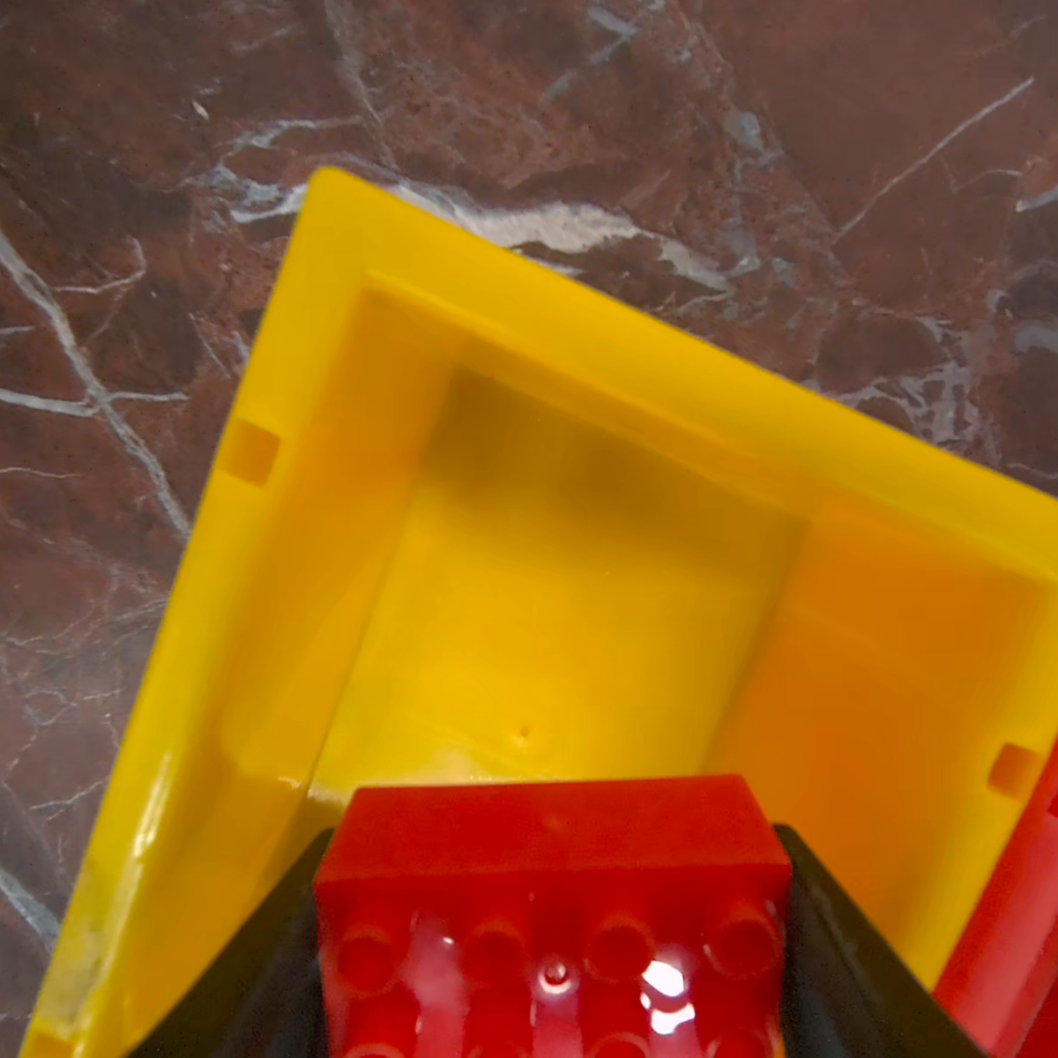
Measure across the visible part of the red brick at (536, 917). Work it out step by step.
Actual size ≈ 5.3 cm
Opposite edges: (319, 917), (785, 917)
Size in the image = 785 - 319 = 466 px
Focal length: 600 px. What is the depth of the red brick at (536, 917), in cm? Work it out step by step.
Depth = focal length × actual size / size in the image = 600 × 5.3 / 466 = 6.8 cm
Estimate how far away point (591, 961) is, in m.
0.065
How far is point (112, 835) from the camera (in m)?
0.083
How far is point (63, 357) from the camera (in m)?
0.151
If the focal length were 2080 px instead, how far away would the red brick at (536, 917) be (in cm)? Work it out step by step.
Depth = focal length × actual size / size in the image = 2080 × 5.3 / 466 = 23.7 cm
